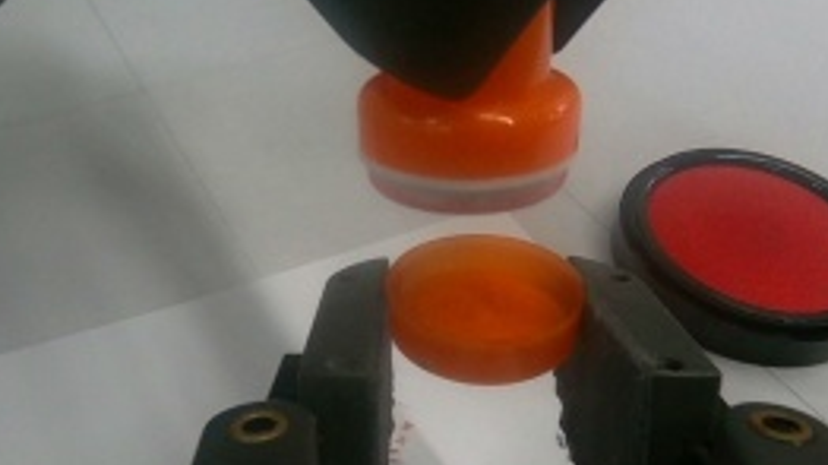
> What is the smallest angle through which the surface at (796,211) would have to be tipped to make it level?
1 degree
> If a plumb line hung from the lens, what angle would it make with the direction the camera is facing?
46 degrees
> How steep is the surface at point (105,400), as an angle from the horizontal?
1 degree
